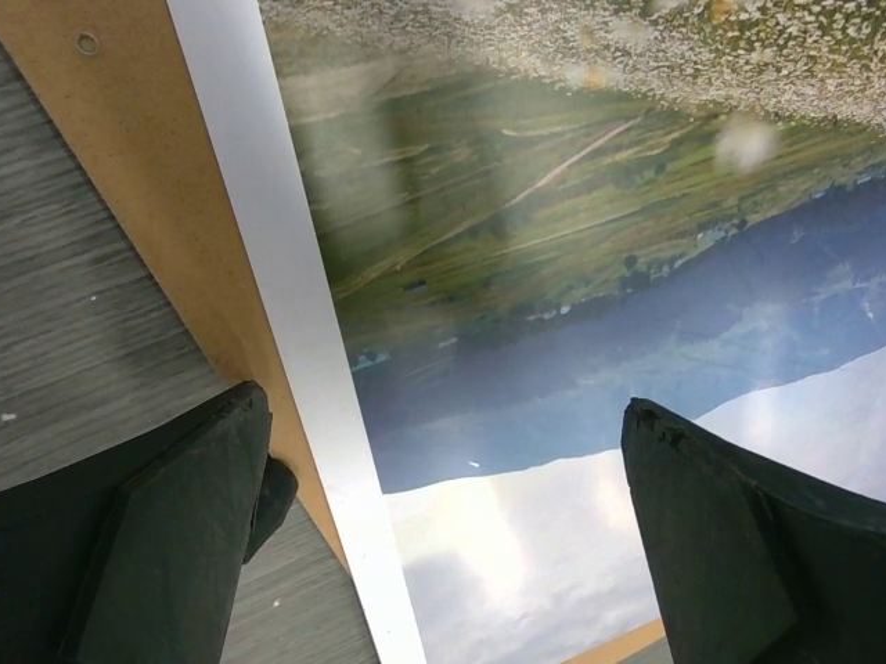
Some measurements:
Estimate how far the board @ column 115, row 136 sits to the left or right of the gripper tips. Use a full sentence.
The left/right displacement of the board @ column 115, row 136 relative to the tool tip is 0.067 meters to the left.

Looking down the gripper's axis, how far ahead of the tips is the board @ column 115, row 136? Use a full sentence.
Along the tool axis, the board @ column 115, row 136 sits beyond the tool tip by 0.026 meters.

